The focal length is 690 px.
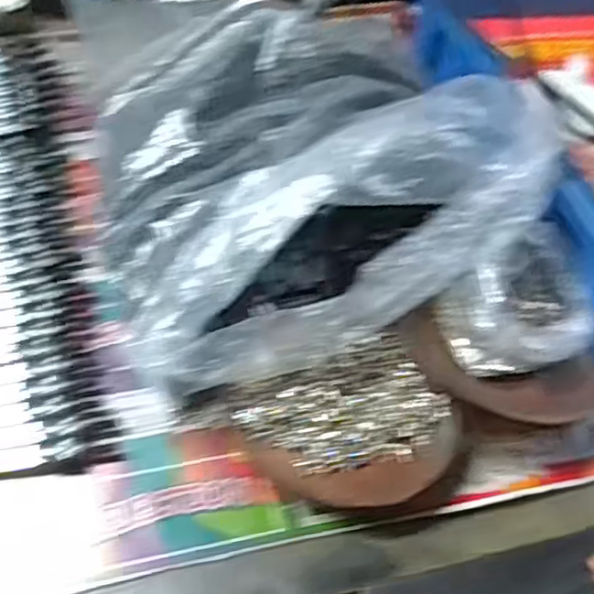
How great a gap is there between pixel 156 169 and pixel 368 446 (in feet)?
0.656

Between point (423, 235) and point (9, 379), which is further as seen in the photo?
point (423, 235)

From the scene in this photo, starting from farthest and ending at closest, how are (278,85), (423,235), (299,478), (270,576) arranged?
(278,85) → (423,235) → (299,478) → (270,576)

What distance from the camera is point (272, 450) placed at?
332mm

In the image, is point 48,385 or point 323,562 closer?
point 323,562

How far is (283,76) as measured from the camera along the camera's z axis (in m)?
0.443

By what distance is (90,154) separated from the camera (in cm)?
49.0

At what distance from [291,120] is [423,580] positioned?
0.270 metres

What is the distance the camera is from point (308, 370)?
365mm

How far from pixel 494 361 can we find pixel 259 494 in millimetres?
145

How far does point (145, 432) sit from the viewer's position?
1.134ft

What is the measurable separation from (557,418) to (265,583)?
0.181 m

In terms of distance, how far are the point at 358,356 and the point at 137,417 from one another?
0.397 ft

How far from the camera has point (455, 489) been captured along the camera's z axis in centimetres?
34.2

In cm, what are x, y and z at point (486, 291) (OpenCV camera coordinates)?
(9.8, -0.1, 37.6)

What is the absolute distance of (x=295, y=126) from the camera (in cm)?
42.7

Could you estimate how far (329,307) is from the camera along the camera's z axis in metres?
0.349

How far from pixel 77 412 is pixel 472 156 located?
0.819 feet

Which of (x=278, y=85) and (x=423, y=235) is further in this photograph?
(x=278, y=85)

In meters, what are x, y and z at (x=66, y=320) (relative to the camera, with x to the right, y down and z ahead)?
(-0.130, 0.014, 0.384)

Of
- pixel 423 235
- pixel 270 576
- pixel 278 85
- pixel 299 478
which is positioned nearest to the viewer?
pixel 270 576

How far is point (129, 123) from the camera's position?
0.455 metres

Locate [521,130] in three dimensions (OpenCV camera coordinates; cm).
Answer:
(11.7, -8.4, 39.4)
